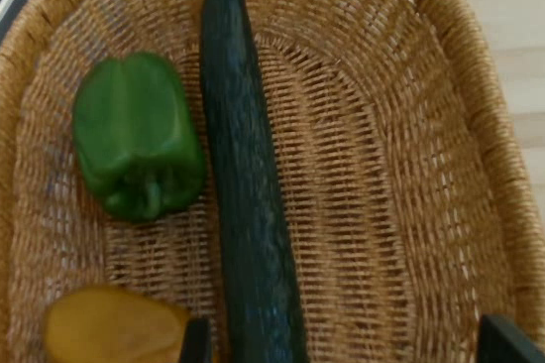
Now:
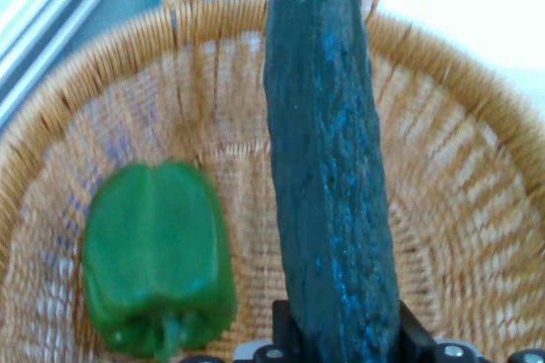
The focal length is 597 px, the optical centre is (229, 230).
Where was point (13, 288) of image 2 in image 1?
[23, 172]
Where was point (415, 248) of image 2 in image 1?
[361, 107]
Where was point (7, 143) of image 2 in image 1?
[1, 55]
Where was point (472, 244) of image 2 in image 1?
[407, 96]
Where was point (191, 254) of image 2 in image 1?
[158, 123]
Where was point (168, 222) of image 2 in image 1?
[138, 100]
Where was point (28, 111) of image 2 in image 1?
[14, 25]
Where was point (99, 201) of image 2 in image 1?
[81, 92]
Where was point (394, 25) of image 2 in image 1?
out of view
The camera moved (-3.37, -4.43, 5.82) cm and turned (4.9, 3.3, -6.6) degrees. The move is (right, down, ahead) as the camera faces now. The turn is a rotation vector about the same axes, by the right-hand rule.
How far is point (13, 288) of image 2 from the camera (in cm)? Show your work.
In image 1: (23, 172)
Lens distortion: small
Without the rotation = (23, 172) rotated by (-4.9, -3.3, 6.6) degrees = (-9, 197)
Shift in y = 197 - 288 = -91 px
Pixels from centre = 197 - 230 = -33 px
Depth = (focal length * move down - pixels from centre * move ahead) / shift = (597 * (-4.43) - (-33) * 5.82) / (-91) = (-2644.71 - (-192.06)) / (-91) = -2452.65 / (-91) = 27.0 cm
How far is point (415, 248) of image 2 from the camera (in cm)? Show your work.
In image 1: (361, 107)
Lens distortion: small
Without the rotation = (361, 107) rotated by (-4.9, -3.3, 6.6) degrees = (334, 174)
Shift in x = 334 - 415 = -81 px
Pixels from centre = 334 - 229 = 105 px
Depth = (focal length * move right - pixels from centre * move ahead) / shift = (597 * (-3.37) - 105 * 5.82) / (-81) = (-2011.89 - 611.1) / (-81) = -2622.99 / (-81) = 32.4 cm
